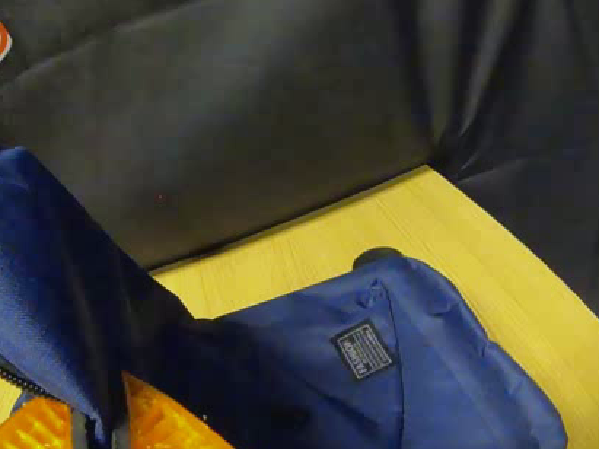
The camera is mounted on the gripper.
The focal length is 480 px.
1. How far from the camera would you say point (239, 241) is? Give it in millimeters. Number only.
560
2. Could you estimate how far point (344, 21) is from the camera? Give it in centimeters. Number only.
42.9
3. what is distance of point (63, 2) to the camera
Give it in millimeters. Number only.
318
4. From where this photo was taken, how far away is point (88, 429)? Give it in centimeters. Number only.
9.7
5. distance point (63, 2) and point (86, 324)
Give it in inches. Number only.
13.6
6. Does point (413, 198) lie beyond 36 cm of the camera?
yep
